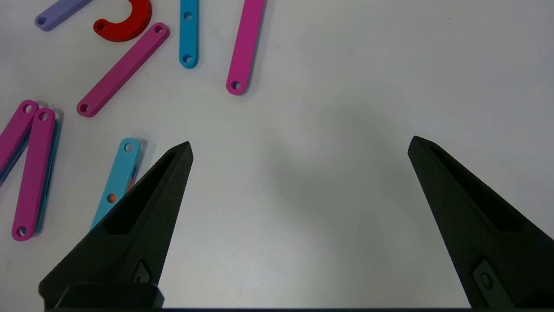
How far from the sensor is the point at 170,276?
0.841 ft

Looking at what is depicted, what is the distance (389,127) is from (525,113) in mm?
131

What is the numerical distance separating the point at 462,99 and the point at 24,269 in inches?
17.79

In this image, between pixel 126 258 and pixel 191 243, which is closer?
pixel 126 258

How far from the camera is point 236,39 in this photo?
0.300 m

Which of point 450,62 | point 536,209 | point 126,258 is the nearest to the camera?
point 126,258

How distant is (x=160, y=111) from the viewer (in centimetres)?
28.9

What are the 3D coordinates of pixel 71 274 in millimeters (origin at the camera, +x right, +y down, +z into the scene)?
(-48, 26, 64)

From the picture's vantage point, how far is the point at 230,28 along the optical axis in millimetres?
303

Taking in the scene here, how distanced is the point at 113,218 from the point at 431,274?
0.258 metres

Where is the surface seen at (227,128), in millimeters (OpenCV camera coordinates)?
(-52, -31, 281)

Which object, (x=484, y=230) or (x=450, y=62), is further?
(x=450, y=62)

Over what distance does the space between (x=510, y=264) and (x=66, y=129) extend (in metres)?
0.360

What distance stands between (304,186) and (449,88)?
0.175 meters

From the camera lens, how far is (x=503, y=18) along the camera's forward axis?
0.952ft

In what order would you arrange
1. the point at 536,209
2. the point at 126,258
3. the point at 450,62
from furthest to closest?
1. the point at 450,62
2. the point at 536,209
3. the point at 126,258

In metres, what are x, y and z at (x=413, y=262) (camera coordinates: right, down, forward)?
(0.119, 0.091, 0.247)

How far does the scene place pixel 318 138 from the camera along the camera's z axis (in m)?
0.275

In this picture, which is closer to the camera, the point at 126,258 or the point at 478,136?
the point at 126,258

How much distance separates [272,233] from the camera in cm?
25.9

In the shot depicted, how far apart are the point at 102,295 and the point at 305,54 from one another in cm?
27.9

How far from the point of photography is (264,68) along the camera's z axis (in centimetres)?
29.2

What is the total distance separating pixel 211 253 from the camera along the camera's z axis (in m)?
0.258
